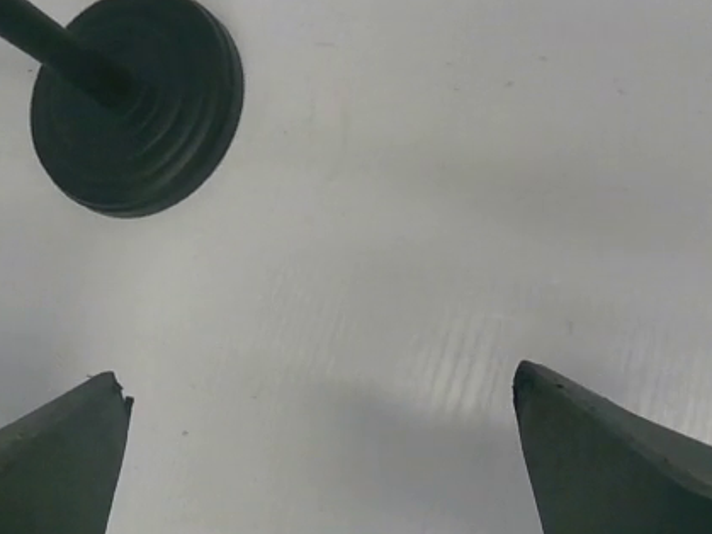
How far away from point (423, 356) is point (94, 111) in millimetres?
192

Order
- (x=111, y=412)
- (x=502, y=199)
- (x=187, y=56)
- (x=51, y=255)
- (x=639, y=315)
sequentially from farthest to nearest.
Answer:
(x=51, y=255), (x=187, y=56), (x=502, y=199), (x=639, y=315), (x=111, y=412)

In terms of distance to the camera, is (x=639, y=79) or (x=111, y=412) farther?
(x=639, y=79)

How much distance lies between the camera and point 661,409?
0.24 metres

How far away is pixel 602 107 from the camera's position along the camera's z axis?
0.27 m

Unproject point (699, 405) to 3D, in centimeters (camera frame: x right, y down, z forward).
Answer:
(12.2, 4.9, 23.8)

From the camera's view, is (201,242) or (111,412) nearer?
(111,412)

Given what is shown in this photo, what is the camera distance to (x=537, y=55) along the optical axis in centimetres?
27.8

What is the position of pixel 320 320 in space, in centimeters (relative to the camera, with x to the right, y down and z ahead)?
(-1.5, 2.3, 28.2)

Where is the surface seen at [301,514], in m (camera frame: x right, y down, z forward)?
(-0.023, 0.102, 0.268)

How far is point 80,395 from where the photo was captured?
122 millimetres

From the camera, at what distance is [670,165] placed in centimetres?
25.6

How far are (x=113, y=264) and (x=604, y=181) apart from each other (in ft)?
0.73

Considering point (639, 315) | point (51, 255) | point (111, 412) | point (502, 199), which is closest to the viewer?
point (111, 412)

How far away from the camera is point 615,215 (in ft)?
0.85

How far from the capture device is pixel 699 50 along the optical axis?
0.858 ft

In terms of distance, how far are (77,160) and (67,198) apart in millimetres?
26

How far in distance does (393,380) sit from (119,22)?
213 mm

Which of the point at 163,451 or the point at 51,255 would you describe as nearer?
the point at 163,451

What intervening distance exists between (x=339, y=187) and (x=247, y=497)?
0.14 meters

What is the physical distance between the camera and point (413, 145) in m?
0.28

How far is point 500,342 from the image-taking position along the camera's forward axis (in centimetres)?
26.0

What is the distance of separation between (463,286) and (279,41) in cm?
14.4
